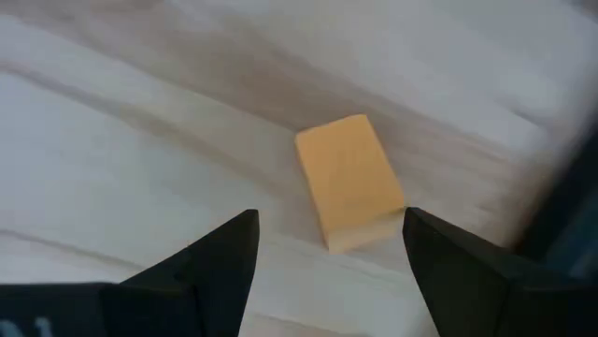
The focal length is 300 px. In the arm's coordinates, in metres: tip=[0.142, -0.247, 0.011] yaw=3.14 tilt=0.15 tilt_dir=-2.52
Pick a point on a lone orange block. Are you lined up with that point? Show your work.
Lone orange block: at (350, 178)
Where the gripper would land: (330, 217)
Error right in the picture ≈ 0.008 m
Error up in the picture ≈ 0.013 m
Picture right, in the arm's axes = (cos(yaw), sin(yaw)) = (cos(3.14), sin(3.14)) = (-1.000, 0.002)
Picture up, in the arm's axes = (-sin(yaw), cos(yaw)) = (-0.002, -1.000)
Move = error right × picture right + error up × picture up = 0.008 × (-1.000, 0.002) + 0.013 × (-0.002, -1.000) = (-0.008, -0.013) m
New position = tip + move = (0.142, -0.247) + (-0.008, -0.013) = (0.134, -0.260) m
Length of the move = √((-0.008)² + (-0.013)²) = 0.015 m
Lined up (within 0.02 m)? 0.015 < 0.02, so yes
